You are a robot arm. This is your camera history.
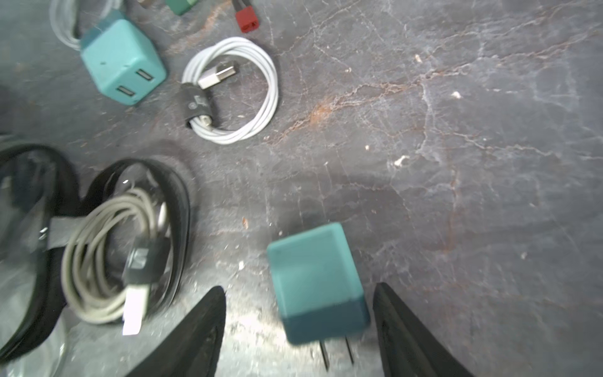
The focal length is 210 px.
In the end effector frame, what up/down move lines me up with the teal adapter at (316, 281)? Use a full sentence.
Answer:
The vertical component of the teal adapter at (316, 281)'s offset from the gripper axis, in the wrist image, is 0.5 cm up.
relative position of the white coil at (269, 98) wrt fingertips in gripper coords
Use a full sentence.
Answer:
To land the fingertips on the white coil at (269, 98), translate the gripper 1.8 cm left, 7.3 cm up and 8.0 cm forward.
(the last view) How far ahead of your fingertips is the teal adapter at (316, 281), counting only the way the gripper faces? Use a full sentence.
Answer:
Only counting the approach direction, the teal adapter at (316, 281) is forward of the fingertip plane by 0.7 cm.
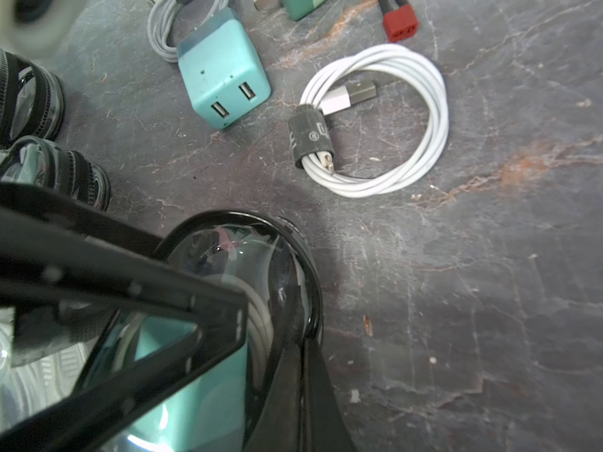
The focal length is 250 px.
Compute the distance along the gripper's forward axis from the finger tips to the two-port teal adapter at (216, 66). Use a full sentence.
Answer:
The forward distance from the fingertips along the approach axis to the two-port teal adapter at (216, 66) is 8.6 cm.
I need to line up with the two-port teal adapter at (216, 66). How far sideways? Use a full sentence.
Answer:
Compared with the fingertips, the two-port teal adapter at (216, 66) sits off to the side by 4.3 cm left.
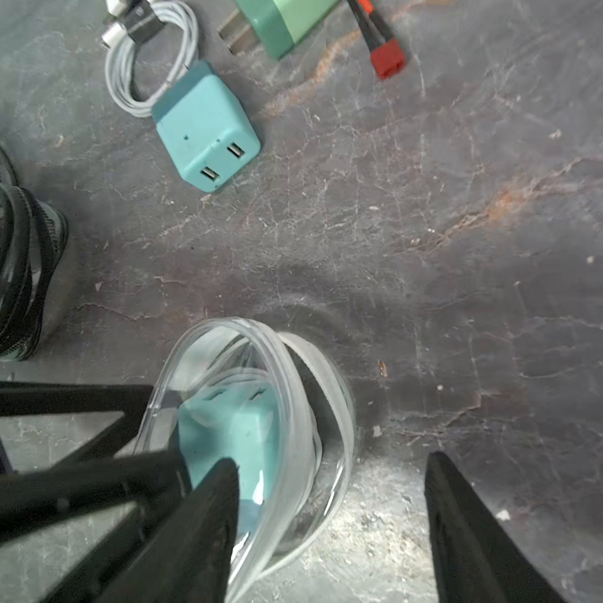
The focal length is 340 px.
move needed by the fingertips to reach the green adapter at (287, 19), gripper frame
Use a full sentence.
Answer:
For the jaws to reach the green adapter at (287, 19), they need to travel 2.1 cm left, 12.6 cm up and 14.2 cm forward.
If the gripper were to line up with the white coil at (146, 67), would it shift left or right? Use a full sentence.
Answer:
Measured against the claw, the white coil at (146, 67) lies left.
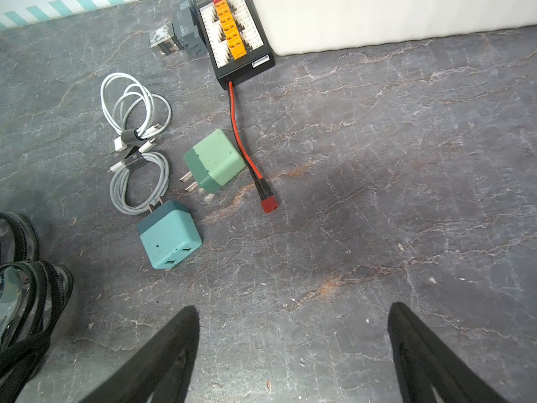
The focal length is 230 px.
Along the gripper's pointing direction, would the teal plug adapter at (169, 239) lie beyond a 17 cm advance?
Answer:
no
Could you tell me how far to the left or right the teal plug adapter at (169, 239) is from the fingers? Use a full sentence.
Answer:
The lateral move that lines the hand up with the teal plug adapter at (169, 239) is 10.7 cm left.
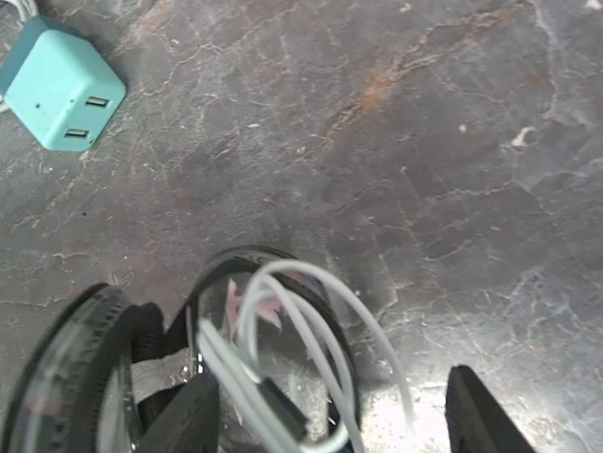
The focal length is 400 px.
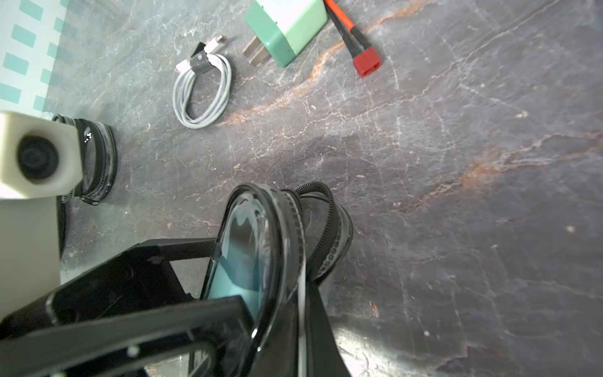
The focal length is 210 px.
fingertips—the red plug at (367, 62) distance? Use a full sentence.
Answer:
The red plug at (367, 62) sits 12.9 cm from the gripper's fingertips.
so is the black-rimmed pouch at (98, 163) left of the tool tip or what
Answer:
yes
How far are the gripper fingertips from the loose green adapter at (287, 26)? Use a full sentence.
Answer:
The separation between the fingertips and the loose green adapter at (287, 26) measures 15.1 cm.
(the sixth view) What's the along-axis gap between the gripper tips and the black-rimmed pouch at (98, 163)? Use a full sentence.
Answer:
Only counting the approach direction, the black-rimmed pouch at (98, 163) is forward of the fingertip plane by 15.9 cm.
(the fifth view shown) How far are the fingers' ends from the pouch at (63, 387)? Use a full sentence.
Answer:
Measured at the fingertips, my distance to the pouch at (63, 387) is 6.4 cm.
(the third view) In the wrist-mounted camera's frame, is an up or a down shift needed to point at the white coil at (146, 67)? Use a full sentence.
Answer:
Judging by the wrist camera, the tool tip reaches alignment with the white coil at (146, 67) by moving up.
